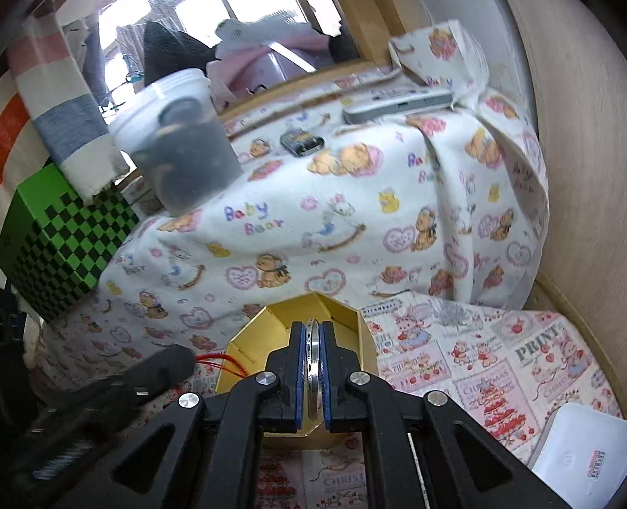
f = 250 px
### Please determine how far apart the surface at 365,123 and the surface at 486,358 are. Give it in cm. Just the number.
20.7

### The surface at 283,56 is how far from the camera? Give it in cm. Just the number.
26.4

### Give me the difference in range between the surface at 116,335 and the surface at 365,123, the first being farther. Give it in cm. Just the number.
6.9

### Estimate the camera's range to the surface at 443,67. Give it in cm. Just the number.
16.2

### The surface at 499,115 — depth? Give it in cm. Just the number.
13.0

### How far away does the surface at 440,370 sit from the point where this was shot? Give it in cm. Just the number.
15.8

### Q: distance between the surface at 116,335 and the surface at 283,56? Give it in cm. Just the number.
43.2

